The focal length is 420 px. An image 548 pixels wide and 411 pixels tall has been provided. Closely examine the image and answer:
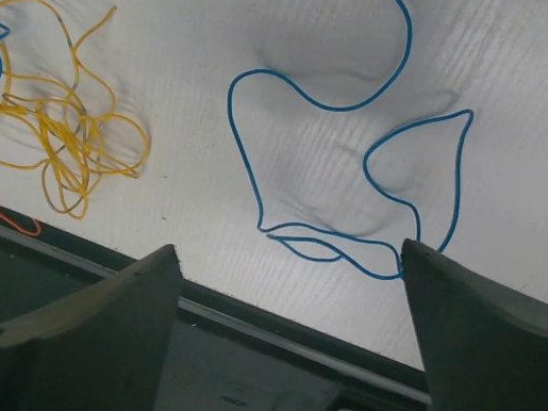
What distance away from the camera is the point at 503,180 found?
19.9cm

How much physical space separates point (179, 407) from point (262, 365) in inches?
3.80

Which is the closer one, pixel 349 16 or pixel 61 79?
pixel 349 16

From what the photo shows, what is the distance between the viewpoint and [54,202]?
0.269 m

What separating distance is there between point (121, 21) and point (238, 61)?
0.060m

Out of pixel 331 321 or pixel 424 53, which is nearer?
pixel 424 53

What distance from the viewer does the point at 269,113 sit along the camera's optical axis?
0.684 feet

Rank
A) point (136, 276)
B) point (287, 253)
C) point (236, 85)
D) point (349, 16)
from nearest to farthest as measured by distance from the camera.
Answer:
point (136, 276) < point (349, 16) < point (236, 85) < point (287, 253)

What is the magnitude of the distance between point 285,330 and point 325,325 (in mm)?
28

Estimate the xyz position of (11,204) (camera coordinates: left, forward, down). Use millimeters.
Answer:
(171, 277, 0)

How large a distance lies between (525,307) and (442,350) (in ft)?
0.107

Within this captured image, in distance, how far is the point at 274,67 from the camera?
19.6 centimetres

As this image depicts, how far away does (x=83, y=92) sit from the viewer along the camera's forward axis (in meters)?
0.225

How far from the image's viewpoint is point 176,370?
32.1 centimetres

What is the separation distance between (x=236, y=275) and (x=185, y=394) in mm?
134

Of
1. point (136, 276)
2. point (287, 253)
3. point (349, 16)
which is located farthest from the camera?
point (287, 253)

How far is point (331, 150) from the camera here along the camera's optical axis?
8.30 inches

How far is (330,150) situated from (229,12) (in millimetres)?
81

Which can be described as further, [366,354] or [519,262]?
[366,354]

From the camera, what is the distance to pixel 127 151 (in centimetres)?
23.8

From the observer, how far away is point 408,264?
0.142 meters

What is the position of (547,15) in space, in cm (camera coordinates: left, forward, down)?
(-11.1, 16.1, -7.7)

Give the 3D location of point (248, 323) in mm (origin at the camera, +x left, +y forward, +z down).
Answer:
(17, 286, 80)
